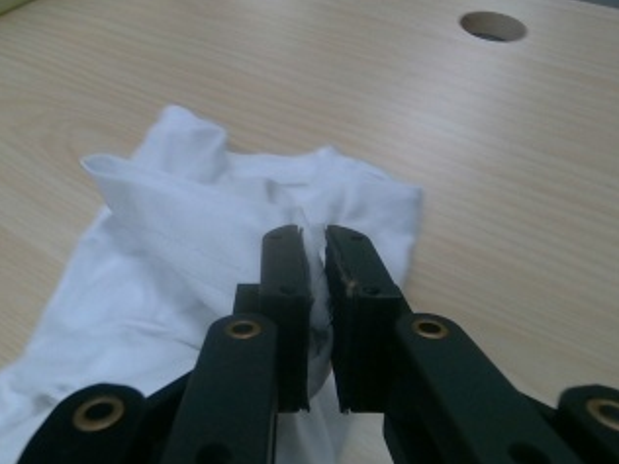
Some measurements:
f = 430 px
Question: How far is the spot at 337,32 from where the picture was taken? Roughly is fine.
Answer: Depth: 32 cm.

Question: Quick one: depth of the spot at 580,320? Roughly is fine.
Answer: The spot at 580,320 sits about 19 cm away.

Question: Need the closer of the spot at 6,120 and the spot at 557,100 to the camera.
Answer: The spot at 6,120 is closer to the camera.

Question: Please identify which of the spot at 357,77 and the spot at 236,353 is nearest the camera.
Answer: Going with the spot at 236,353.

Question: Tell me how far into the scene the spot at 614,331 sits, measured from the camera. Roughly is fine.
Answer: Maybe 19 cm.

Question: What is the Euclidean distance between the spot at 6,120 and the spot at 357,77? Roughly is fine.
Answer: Roughly 22 cm.

